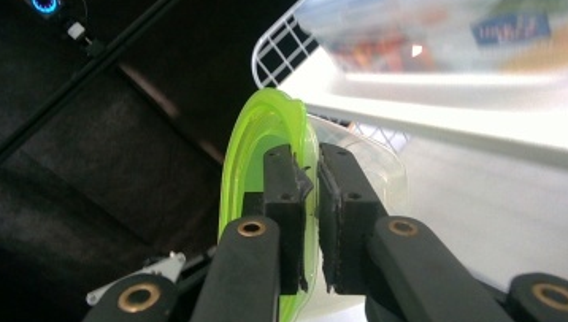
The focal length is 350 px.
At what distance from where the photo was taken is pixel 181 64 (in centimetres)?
119.3

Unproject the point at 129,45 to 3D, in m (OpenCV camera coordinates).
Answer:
(-0.486, -0.364, 1.057)

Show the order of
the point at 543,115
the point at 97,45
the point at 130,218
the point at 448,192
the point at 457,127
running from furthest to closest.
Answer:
the point at 130,218
the point at 97,45
the point at 448,192
the point at 457,127
the point at 543,115

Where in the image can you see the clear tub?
(372, 157)

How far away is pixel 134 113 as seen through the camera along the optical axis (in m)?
1.163

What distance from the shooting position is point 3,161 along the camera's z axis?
980mm

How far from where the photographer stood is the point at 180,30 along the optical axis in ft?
3.784

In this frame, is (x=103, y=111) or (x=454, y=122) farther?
(x=103, y=111)

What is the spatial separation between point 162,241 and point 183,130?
0.420m

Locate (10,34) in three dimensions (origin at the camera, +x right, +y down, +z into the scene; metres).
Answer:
(-0.785, -0.364, 0.951)

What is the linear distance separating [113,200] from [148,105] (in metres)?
0.349

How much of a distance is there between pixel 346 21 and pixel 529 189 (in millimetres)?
247

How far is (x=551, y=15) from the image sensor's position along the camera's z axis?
0.450 feet

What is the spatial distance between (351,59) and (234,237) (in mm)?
218

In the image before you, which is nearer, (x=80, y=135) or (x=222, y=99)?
(x=80, y=135)

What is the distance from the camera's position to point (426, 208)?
1.253ft

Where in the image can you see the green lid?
(246, 170)

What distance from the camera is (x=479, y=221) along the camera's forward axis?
335mm

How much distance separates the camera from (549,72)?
0.506ft
